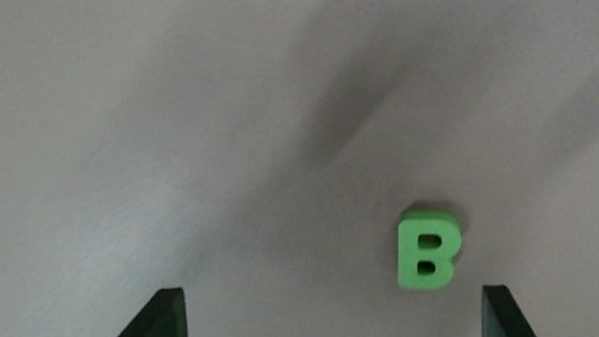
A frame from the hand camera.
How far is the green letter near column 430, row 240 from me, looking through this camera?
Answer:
That's 205 mm.
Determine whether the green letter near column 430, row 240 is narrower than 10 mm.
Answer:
no
